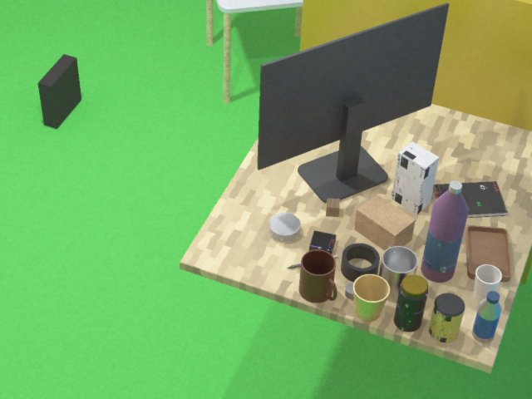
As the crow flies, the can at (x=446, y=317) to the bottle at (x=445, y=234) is 0.7ft.
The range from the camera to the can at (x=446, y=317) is 8.6ft.
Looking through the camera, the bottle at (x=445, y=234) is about 8.8ft away.
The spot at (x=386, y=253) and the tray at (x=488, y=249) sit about 1.1ft from each other.
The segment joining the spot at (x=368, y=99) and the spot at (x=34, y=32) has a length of 7.0ft.
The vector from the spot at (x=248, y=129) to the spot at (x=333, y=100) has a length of 4.5ft.
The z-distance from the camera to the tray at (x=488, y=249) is 9.5ft.
